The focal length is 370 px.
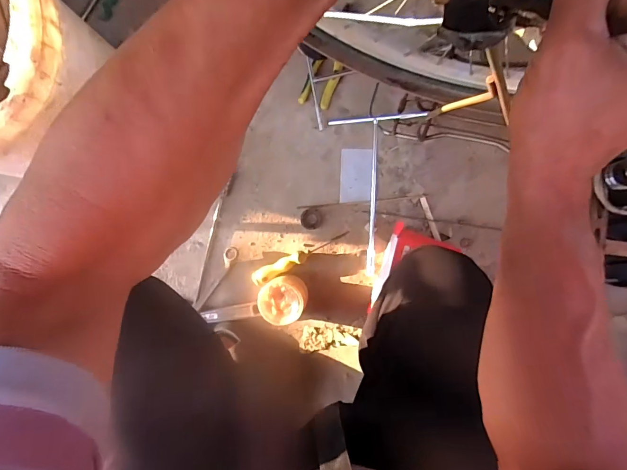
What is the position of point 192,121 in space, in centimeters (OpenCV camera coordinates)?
(-5.6, -5.2, 17.1)

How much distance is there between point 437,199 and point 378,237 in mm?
130

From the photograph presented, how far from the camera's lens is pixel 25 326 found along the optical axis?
0.166m

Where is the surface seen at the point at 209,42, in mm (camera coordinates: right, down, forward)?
(-44, -81, 157)

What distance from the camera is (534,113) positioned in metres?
0.210

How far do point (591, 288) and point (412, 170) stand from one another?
50.6cm

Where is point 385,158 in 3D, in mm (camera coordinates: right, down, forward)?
(136, -146, 714)

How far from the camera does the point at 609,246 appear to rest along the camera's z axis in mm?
609

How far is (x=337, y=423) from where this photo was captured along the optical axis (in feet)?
1.305

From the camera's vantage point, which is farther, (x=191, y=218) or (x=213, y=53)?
(x=191, y=218)

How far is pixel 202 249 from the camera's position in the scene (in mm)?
763

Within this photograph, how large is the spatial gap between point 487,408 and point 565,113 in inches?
8.73

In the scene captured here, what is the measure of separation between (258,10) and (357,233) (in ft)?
1.888

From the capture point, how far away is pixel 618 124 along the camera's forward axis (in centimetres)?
19.2

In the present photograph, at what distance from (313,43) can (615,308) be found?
664 mm

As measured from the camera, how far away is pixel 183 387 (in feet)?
1.446

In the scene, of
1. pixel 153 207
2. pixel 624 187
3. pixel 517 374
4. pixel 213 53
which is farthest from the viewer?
pixel 624 187

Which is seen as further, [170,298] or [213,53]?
[170,298]

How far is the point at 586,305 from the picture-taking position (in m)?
0.233

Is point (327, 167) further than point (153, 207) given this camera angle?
Yes

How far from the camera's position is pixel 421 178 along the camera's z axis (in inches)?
28.09

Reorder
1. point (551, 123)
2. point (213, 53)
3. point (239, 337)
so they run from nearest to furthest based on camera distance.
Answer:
point (213, 53) → point (551, 123) → point (239, 337)

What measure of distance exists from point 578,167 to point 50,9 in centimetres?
56.2
